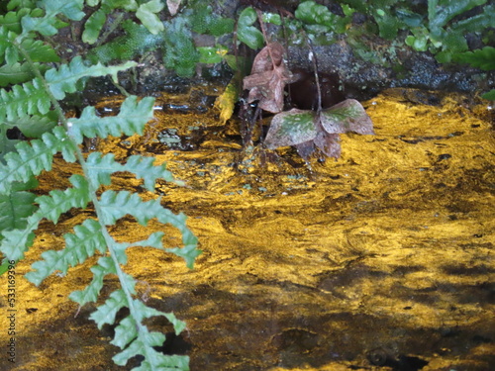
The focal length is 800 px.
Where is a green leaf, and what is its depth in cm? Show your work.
Pixel: (78, 72)
Edge pixels: (48, 82), (135, 62)
Size in the image = √((135 - 48)² + (82 - 62)²) = 89 px
Real size ≈ 5.0 cm
Distance = focal length × real size / size in the image = 800 × 5.0 / 89 = 44.9 cm
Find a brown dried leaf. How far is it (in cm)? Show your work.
Pixel: (268, 78)
Edge pixels: (264, 110), (272, 43)
Size in the image = √((272 - 264)² + (110 - 43)²) = 67 px
Real size ≈ 4.1 cm
Distance = focal length × real size / size in the image = 800 × 4.1 / 67 = 49.0 cm
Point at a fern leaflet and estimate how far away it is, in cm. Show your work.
Pixel: (114, 123)
Edge pixels: (68, 133), (151, 110)
Size in the image = √((151 - 68)² + (133 - 110)²) = 86 px
Real size ≈ 4.7 cm
Distance = focal length × real size / size in the image = 800 × 4.7 / 86 = 43.7 cm
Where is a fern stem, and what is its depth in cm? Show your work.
Pixel: (90, 186)
Edge pixels: (15, 42), (144, 328)
Size in the image = √((144 - 15)² + (328 - 42)²) = 314 px
Real size ≈ 17.1 cm
Distance = focal length × real size / size in the image = 800 × 17.1 / 314 = 43.6 cm
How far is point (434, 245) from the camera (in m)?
0.633
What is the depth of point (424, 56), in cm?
50.7
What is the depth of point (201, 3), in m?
0.494
